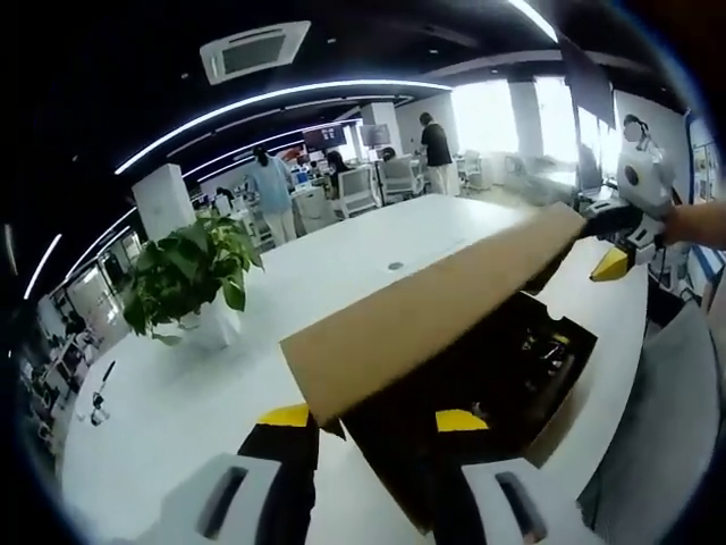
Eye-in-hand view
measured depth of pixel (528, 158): 10.3 feet
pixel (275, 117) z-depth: 12.7 feet
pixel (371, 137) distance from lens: 10.2 feet
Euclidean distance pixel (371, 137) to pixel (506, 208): 10.1 feet
